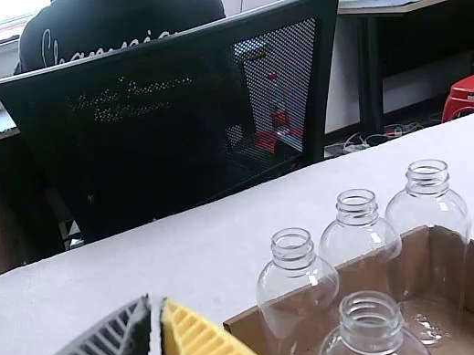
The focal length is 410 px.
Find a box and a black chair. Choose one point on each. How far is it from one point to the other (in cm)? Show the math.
Box: pixel (256, 320), depth: about 26.7 cm
Black chair: pixel (163, 120), depth: about 66.7 cm
Offset across the image: about 24.1 cm
Depth offset = 66.7 - 26.7 = 40.0 cm
Total distance = sqrt(offset across the image^2 + depth offset^2) = sqrt(24.1^2 + 40.0^2) = 46.7 cm
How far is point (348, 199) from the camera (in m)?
0.25
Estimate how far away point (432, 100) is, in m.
2.51
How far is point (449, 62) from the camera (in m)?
2.40
